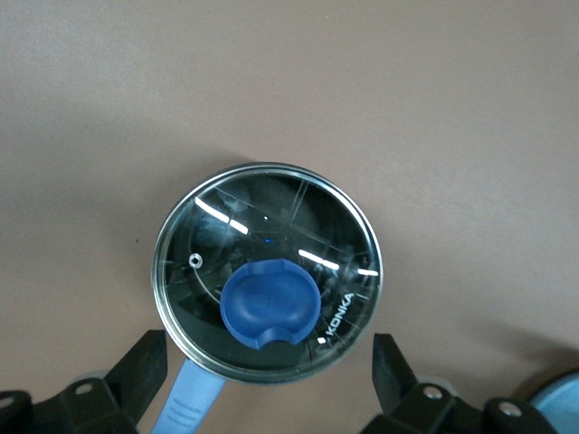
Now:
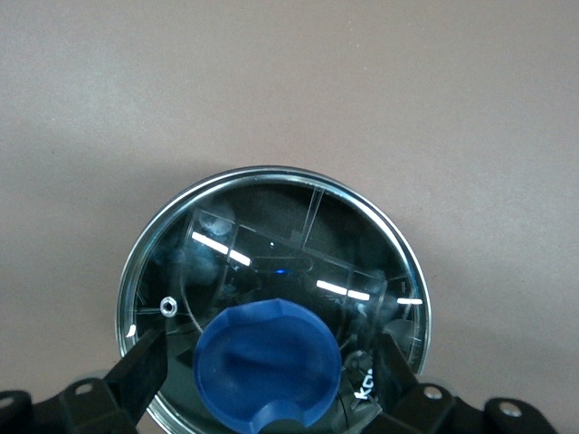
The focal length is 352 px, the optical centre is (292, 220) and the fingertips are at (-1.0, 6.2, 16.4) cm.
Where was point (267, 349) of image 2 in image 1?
[271, 293]
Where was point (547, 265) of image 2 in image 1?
[473, 251]
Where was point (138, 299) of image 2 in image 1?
[168, 254]
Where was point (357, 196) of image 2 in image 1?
[338, 191]
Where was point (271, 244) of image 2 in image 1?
[265, 218]
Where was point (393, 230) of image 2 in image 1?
[362, 218]
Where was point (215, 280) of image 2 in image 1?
[233, 244]
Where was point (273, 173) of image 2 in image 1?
[280, 168]
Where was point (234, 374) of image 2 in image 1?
[247, 308]
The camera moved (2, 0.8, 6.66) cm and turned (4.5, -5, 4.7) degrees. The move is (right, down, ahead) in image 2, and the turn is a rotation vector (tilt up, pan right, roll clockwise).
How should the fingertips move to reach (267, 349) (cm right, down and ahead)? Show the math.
In image 1: (271, 293)
Lens distortion: small
Without the rotation = (271, 293) rotated by (-4.5, 5, -4.7) degrees = (309, 323)
Shift in x = 309 - 267 = 42 px
Pixels from centre = 309 - 292 = 17 px
Depth = (focal length * move right - pixels from centre * move ahead) / shift = (352 * 2 - 17 * 6.66) / 42 = (704 - 113.22) / 42 = 590.78 / 42 = 14.1 cm
Right of the camera = (x - centre x) * depth / focal length = (267 - 292) * 14.1 / 352 = -1.0 cm
Down from the camera = (y - centre y) * depth / focal length = (349 - 220) * 14.1 / 352 = 5.2 cm
Offset = (right, down, depth) - fingertips = (-1.0, 5.2, 14.1) - (-1.0, 6.2, 16.4) = (0.0, -1.0, -2.3) cm
Between the fingers? maybe
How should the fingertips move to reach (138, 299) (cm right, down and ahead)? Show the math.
In image 1: (168, 254)
Lens distortion: small
Without the rotation = (168, 254) rotated by (-4.5, 5, -4.7) degrees = (205, 290)
Shift in x = 205 - 138 = 67 px
Pixels from centre = 205 - 292 = -87 px
Depth = (focal length * move right - pixels from centre * move ahead) / shift = (352 * 2 - (-87) * 6.66) / 67 = (704 - (-579.42)) / 67 = 1283.42 / 67 = 19.2 cm
Right of the camera = (x - centre x) * depth / focal length = (138 - 292) * 19.2 / 352 = -8.4 cm
Down from the camera = (y - centre y) * depth / focal length = (299 - 220) * 19.2 / 352 = 4.3 cm
Offset = (right, down, depth) - fingertips = (-8.4, 4.3, 19.2) - (-1.0, 6.2, 16.4) = (-7.4, -1.9, 2.8) cm
Between the fingers? no
